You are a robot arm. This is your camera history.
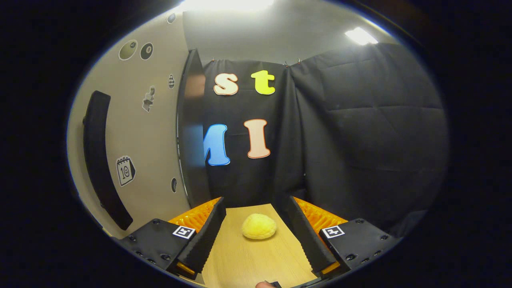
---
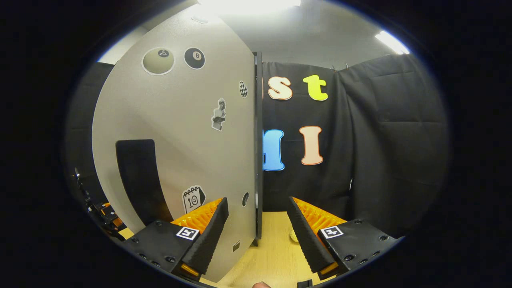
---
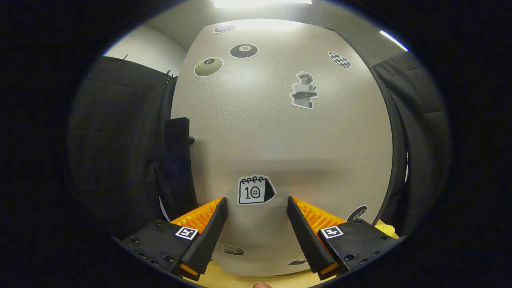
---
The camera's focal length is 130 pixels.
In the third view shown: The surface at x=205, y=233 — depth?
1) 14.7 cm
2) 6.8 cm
2
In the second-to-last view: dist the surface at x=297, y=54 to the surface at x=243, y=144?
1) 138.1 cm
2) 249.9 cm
1
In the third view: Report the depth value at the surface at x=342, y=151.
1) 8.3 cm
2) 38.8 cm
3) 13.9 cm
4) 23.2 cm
3
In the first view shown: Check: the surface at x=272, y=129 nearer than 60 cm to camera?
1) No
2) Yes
1
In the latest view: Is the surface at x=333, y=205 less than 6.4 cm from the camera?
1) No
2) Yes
1
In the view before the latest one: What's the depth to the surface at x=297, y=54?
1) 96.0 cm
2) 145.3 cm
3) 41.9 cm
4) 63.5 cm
1
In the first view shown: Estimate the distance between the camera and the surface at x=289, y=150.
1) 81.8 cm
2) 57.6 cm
1
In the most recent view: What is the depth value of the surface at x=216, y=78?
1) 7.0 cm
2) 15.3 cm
2
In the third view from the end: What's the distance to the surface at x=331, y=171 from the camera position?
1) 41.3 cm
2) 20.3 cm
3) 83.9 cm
3
